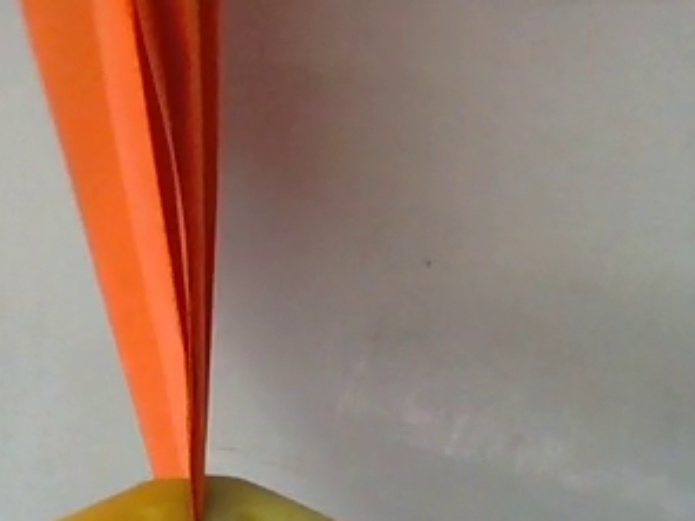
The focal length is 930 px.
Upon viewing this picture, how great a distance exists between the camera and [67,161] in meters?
0.155

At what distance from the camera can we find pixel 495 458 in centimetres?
12.6

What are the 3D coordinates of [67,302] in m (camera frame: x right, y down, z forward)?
(-0.051, 0.008, 0.165)

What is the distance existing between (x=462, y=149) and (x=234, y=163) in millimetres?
36

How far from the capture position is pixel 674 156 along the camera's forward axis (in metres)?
0.106

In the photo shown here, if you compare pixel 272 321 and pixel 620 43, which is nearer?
pixel 620 43

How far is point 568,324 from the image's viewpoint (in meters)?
0.117

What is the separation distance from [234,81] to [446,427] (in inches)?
2.24

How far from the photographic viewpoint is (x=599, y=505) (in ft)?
0.395

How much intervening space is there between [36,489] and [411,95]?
116 mm

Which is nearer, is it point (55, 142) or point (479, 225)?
point (479, 225)

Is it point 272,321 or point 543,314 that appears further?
point 272,321

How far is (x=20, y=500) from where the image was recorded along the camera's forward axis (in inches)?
7.36

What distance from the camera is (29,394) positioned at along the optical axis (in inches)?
7.00

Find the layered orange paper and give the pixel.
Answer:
(121,57)

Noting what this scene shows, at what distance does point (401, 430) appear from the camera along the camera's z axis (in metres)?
0.133

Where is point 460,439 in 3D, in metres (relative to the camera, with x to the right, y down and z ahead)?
(0.014, 0.023, 0.128)
